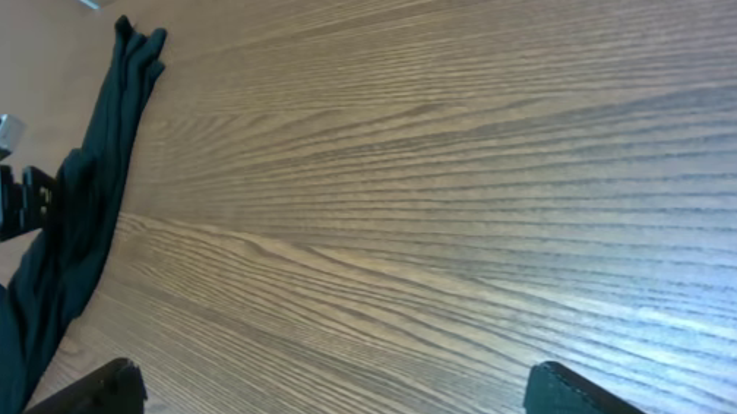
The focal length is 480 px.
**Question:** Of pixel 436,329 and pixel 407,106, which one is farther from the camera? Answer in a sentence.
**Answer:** Pixel 407,106 is the farther one.

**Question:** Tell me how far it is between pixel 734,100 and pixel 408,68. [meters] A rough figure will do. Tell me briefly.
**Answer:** About 0.21 metres apart.

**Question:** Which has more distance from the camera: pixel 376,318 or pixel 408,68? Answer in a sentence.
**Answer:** That would be pixel 408,68.

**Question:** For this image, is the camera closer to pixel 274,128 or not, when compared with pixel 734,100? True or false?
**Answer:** false

